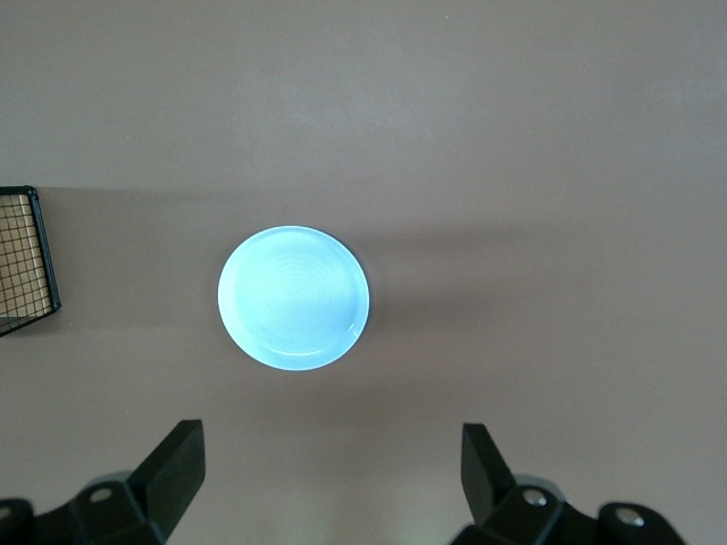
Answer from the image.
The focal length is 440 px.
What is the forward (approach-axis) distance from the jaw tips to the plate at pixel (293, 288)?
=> approx. 39.0 centimeters
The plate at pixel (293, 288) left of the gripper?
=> yes
